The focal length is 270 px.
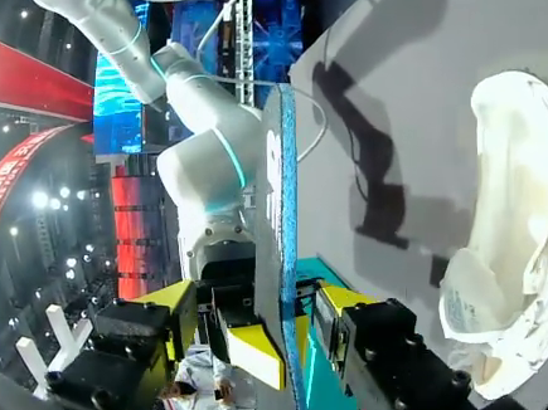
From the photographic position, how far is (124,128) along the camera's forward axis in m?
2.03

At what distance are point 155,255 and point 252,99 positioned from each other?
4.67 meters

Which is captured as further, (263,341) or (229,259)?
(229,259)

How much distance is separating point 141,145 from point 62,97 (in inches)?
122.05

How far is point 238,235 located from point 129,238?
19.944 ft

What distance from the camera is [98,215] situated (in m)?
5.18

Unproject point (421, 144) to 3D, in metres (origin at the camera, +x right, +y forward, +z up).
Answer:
(0.206, 0.325, 0.082)

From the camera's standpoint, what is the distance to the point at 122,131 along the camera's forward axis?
80.16 inches

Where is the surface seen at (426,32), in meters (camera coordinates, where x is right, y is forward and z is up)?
(0.210, 0.261, 0.229)

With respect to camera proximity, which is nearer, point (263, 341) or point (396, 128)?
point (263, 341)

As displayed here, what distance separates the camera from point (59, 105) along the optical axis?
129.04 inches

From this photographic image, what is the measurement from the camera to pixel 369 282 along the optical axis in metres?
0.48

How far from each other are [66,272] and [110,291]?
4.667 feet

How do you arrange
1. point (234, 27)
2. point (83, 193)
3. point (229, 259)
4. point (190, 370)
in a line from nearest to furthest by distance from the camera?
point (229, 259) → point (190, 370) → point (234, 27) → point (83, 193)

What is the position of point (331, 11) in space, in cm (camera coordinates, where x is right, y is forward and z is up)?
(52.3, 184.5, 167.4)

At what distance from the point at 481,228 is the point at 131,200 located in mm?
6058

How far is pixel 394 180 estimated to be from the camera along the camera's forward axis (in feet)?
1.30

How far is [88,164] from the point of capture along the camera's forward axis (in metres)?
4.85

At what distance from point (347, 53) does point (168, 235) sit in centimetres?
572.4

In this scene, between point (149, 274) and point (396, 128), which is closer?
point (396, 128)

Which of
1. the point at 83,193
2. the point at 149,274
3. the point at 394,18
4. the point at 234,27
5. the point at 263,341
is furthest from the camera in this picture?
the point at 149,274

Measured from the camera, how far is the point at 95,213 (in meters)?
5.14

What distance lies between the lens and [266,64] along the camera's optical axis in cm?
220.5
